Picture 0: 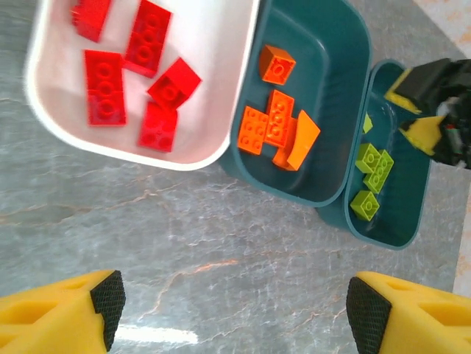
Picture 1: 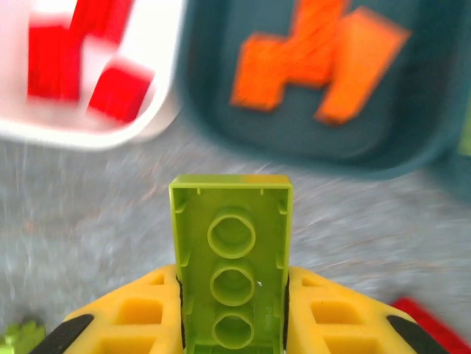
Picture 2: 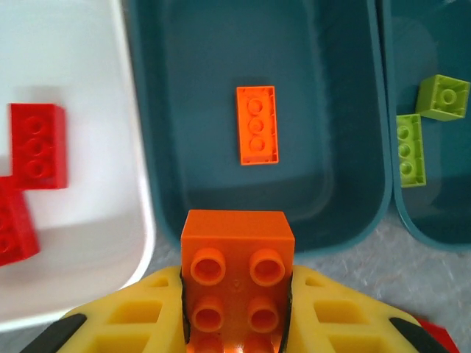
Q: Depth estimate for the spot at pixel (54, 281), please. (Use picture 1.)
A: 10.0 in
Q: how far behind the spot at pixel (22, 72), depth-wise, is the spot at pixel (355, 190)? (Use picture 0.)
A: 7.6 in
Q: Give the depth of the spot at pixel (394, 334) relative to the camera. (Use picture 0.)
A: 2.7 in
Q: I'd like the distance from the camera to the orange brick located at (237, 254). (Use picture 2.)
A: 3.2 in
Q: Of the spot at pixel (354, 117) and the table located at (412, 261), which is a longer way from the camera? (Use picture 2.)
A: The table located at (412, 261)
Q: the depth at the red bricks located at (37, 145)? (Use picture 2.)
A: 8.4 in
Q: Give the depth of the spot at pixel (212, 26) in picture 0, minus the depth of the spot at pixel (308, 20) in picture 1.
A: 4.3 in
